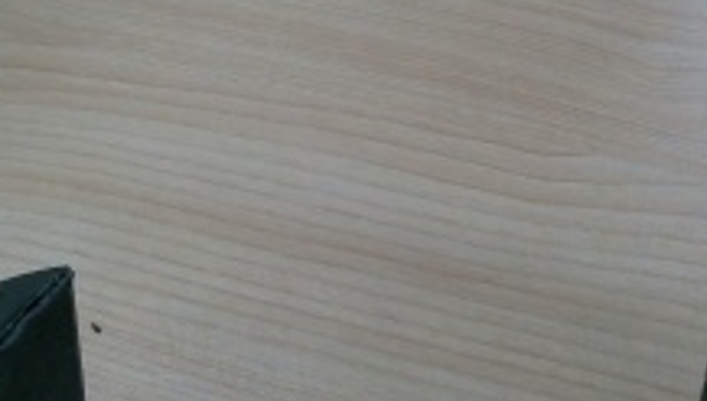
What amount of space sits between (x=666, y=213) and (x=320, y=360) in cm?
9.4

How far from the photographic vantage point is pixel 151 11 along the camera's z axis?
24.1 cm

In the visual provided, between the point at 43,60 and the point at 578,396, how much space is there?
0.182 metres

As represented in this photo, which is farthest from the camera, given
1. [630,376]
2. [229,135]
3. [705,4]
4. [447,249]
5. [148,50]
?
[705,4]

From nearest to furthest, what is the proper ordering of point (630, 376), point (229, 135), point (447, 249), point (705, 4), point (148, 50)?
1. point (630, 376)
2. point (447, 249)
3. point (229, 135)
4. point (148, 50)
5. point (705, 4)

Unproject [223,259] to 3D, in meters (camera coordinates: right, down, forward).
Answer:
(-0.031, 0.014, 0.164)

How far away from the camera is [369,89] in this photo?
0.690 feet

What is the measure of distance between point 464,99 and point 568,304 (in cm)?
7.5

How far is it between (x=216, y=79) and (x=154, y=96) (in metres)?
0.019

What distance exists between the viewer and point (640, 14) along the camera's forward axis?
9.50 inches

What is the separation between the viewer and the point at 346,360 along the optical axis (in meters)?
0.145

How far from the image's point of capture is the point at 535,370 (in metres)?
0.144

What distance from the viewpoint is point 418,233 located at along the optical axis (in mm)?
170

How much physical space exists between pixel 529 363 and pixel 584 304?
0.021m

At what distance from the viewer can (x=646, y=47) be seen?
0.228m

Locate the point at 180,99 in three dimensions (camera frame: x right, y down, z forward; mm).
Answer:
(-50, -29, 206)

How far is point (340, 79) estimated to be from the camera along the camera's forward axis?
0.701ft

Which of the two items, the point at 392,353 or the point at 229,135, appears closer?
the point at 392,353

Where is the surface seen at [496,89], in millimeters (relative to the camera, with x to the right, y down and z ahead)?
(42, -32, 211)

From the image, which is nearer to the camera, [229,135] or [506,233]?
[506,233]

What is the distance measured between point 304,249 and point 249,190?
0.080ft

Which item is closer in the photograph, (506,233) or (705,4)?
(506,233)

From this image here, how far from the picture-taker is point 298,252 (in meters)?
0.166
